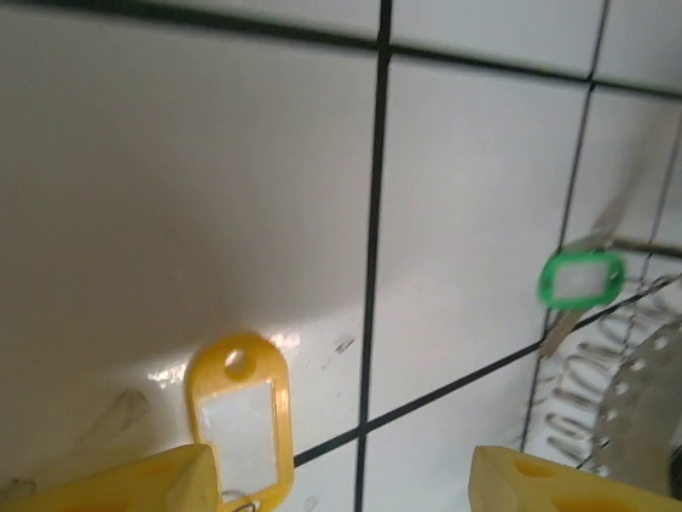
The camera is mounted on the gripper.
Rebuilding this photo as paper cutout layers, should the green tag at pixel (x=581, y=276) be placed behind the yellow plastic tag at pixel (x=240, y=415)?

Yes.

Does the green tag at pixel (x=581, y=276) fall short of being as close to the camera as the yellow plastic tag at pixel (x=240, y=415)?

Yes.

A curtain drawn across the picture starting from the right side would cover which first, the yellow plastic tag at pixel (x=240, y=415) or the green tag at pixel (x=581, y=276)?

The green tag.

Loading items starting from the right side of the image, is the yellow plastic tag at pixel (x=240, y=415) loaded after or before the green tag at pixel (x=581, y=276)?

After.

